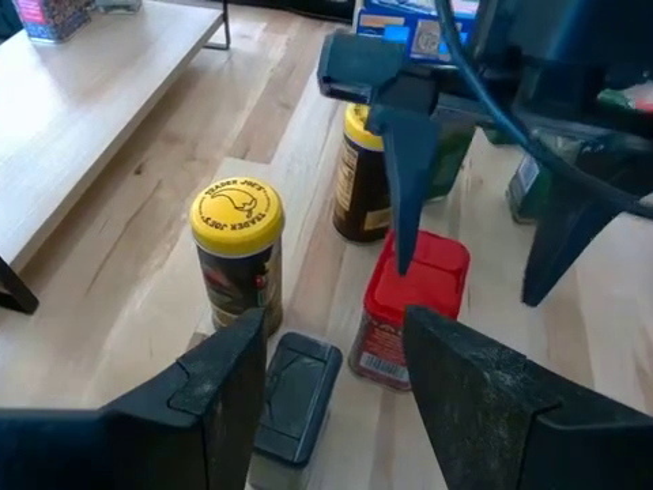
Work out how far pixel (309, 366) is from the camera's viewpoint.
~20.4 centimeters.
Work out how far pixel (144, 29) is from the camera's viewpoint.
~48.2 centimeters.
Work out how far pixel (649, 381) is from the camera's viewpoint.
~30.6 centimeters.
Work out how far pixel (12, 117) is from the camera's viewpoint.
~36.4 centimeters.
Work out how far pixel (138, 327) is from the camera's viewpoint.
~29.6 centimeters.
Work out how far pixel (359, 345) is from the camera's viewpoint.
~25.9 centimeters.
